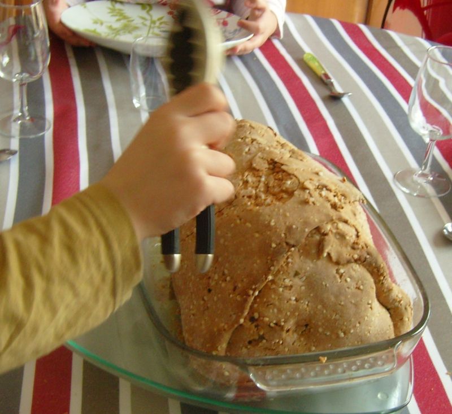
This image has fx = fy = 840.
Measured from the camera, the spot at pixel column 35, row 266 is 0.70m away.
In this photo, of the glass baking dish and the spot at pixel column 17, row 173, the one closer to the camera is the glass baking dish.
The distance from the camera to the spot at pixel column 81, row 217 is 0.71m.
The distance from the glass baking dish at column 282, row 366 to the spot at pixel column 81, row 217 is 0.22m.
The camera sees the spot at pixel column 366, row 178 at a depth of 1.07m.
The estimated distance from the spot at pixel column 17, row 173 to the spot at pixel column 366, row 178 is 0.44m.
